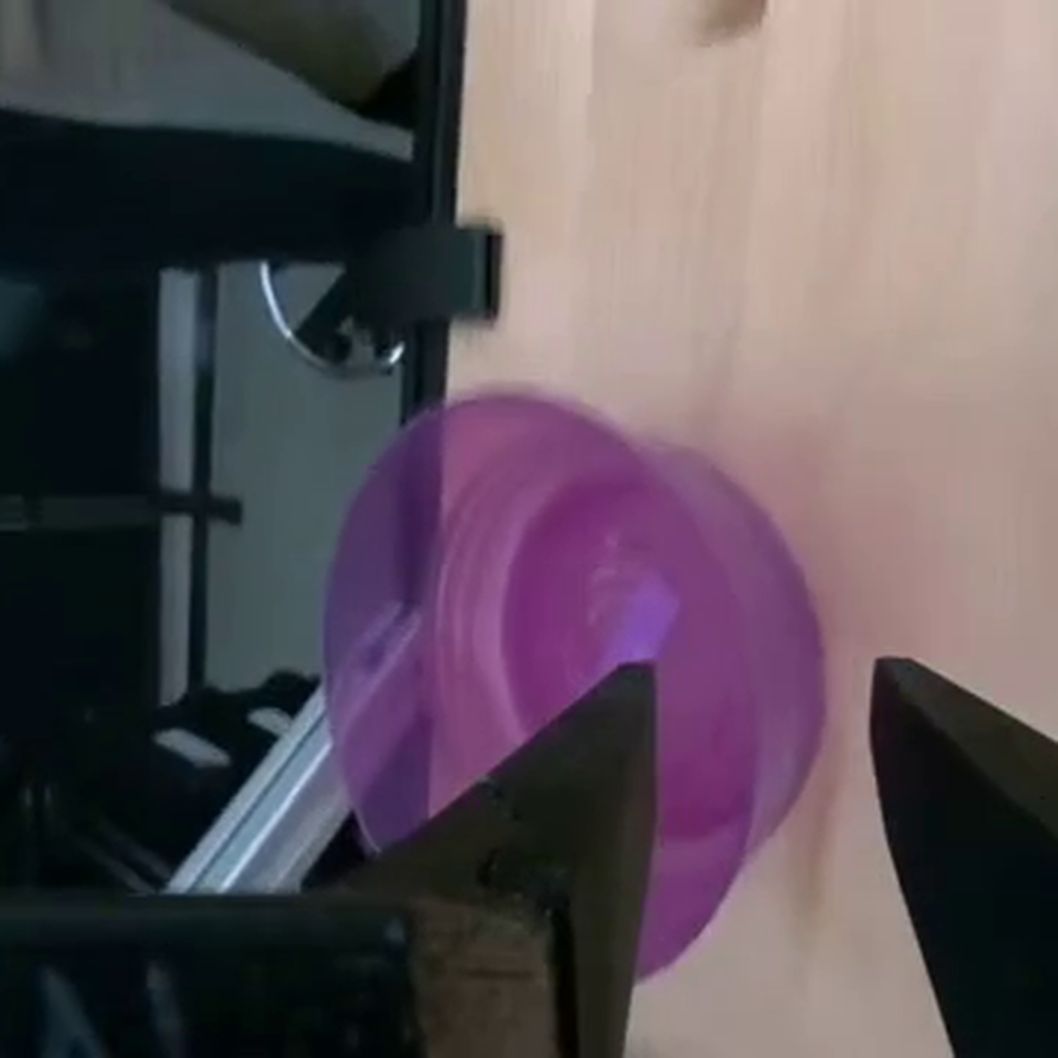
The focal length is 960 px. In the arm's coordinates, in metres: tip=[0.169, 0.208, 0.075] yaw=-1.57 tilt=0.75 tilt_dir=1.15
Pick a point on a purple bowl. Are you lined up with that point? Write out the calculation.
Purple bowl: at (556, 553)
Going straight down, the gripper lands at: (1015, 615)
Error right in the image: about -0.112 m
Error up in the image: about 0.004 m
Image right, in the arm's axes = (cos(yaw), sin(yaw)) = (cos(-1.57), sin(-1.57)) = (0.001, -1.000)
Image up, in the arm's axes = (-sin(yaw), cos(yaw)) = (1.000, 0.001)
Move = error right * image right + error up * image up = -0.112 * (0.001, -1.000) + 0.004 * (1.000, 0.001) = (0.004, 0.112) m
New position = tip + move = (0.169, 0.208) + (0.004, 0.112) = (0.173, 0.320) m
Length of the move = sqrt(0.004^2 + 0.112^2) = 0.112 m
Lined up (within 0.02 m)? 0.112 >= 0.02, so no
